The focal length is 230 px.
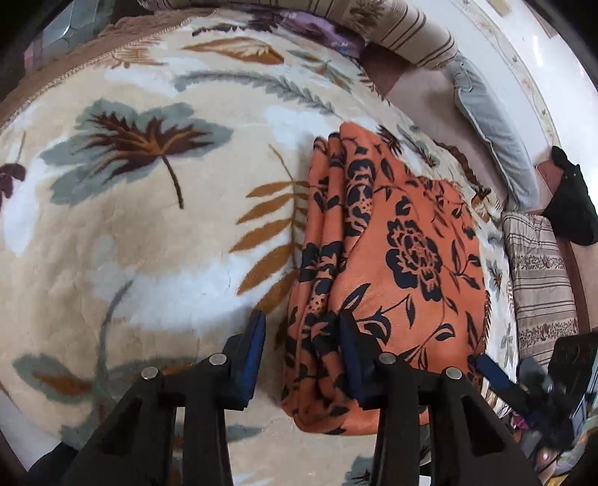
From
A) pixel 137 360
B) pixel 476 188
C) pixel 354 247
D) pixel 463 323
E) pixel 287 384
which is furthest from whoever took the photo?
pixel 476 188

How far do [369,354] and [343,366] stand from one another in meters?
0.018

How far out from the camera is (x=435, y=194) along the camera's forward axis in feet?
0.732

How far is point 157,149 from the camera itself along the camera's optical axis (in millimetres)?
127

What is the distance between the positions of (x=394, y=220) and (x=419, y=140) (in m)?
0.430

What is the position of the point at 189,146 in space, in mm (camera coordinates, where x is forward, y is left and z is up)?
(142, 80, 81)

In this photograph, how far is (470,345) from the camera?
16.2 cm

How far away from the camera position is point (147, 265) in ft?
0.343

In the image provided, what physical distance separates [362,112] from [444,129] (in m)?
0.344

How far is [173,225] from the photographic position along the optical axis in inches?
4.69

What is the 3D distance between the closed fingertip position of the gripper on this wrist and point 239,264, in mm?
45

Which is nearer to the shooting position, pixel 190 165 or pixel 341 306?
pixel 341 306

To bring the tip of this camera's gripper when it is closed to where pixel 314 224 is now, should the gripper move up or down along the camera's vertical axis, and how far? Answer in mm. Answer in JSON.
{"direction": "up", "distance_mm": 56}

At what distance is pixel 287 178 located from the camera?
181 mm

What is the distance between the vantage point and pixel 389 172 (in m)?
0.181

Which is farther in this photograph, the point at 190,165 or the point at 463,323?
the point at 463,323

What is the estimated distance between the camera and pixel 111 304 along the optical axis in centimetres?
8.8

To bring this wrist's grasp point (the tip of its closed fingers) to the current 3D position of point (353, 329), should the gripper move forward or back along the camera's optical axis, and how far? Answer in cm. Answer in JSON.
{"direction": "back", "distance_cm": 3.1}

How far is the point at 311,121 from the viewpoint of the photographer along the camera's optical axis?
0.237 m

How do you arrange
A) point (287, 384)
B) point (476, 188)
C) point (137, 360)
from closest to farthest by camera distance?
1. point (137, 360)
2. point (287, 384)
3. point (476, 188)

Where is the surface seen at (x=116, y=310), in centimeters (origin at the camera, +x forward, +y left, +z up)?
(8.8, 9.4, -2.8)

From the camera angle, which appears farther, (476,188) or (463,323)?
(476,188)

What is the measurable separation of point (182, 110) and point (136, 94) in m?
0.060

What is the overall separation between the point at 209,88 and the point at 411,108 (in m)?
0.519

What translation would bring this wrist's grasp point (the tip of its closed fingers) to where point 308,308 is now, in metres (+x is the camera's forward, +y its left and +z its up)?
(-0.009, -0.006, 0.007)

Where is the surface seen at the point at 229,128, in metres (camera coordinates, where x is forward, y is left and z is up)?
(0.169, 0.059, 0.111)

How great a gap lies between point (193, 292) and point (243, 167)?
10.1 centimetres
